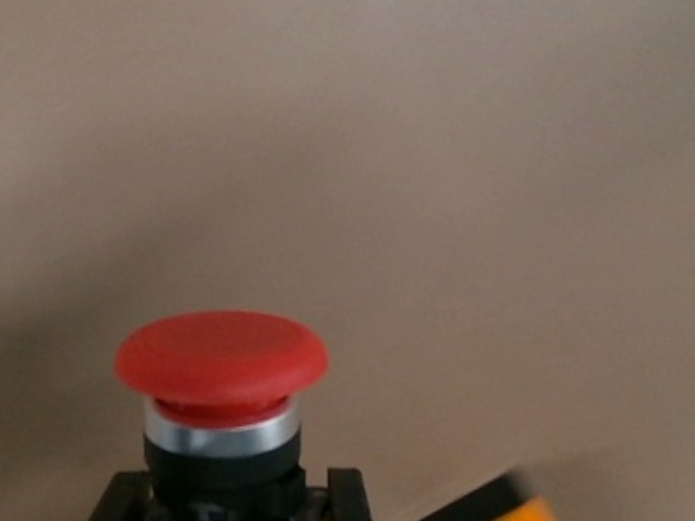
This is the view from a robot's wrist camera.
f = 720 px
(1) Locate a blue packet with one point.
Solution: I can't spot any blue packet.
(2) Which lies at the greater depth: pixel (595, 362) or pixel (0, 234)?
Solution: pixel (595, 362)
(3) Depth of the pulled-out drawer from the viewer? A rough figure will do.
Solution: I can't find the pulled-out drawer in this picture.
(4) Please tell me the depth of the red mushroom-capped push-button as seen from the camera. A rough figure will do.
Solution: ~119 mm
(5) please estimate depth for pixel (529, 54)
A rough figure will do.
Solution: ~364 mm
